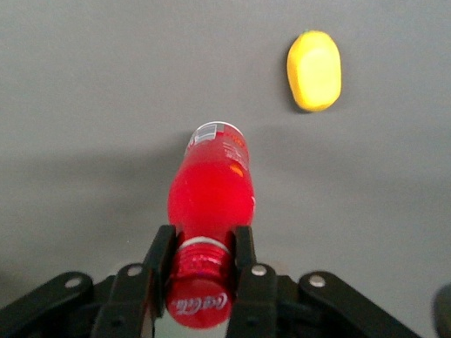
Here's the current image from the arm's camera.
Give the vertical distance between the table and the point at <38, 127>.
About 0 mm.
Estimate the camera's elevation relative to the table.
About 378 mm.
